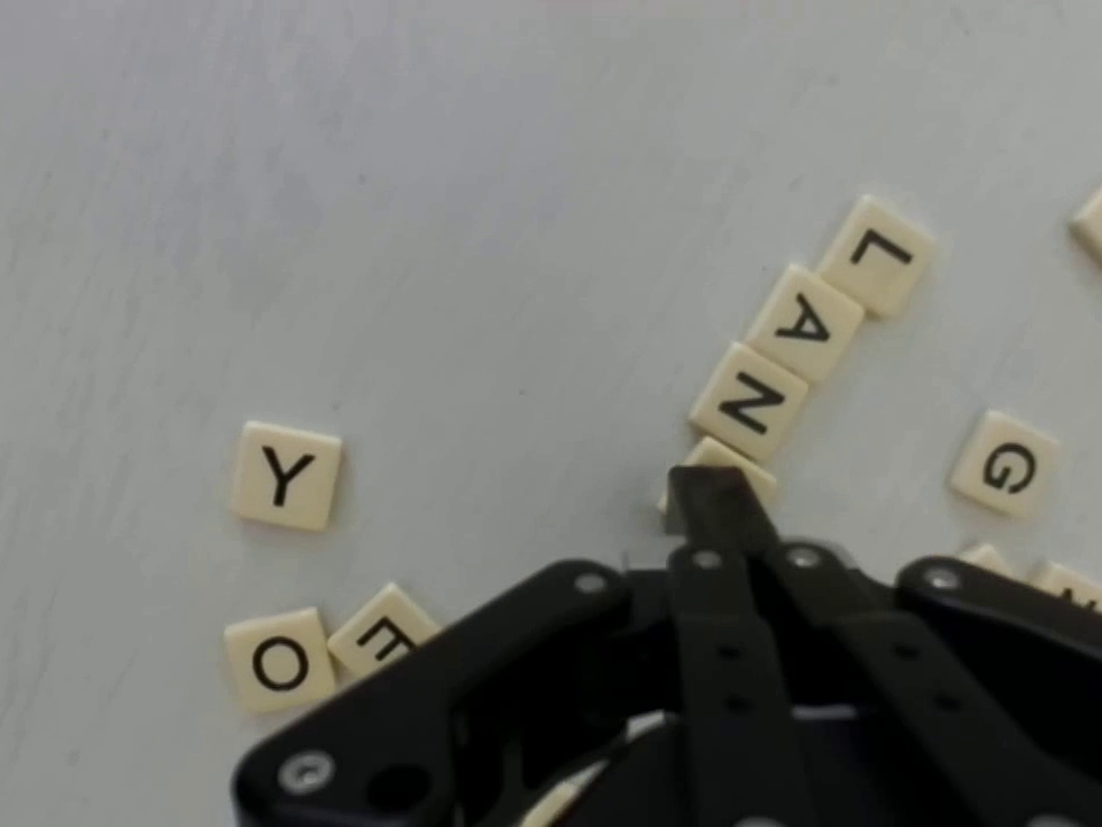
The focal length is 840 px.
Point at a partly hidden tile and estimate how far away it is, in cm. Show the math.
Position in the image: (282, 673)
Edges: (229, 671), (326, 652)
Size in pixels = sqrt((326 - 229)^2 + (671 - 652)^2) = 99 px
Actual size: about 1.9 cm
Depth = focal length * actual size / size in pixels = 840 * 1.9 / 99 = 16.1 cm
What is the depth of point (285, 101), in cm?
15.4
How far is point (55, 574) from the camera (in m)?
0.16
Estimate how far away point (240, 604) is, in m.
0.17
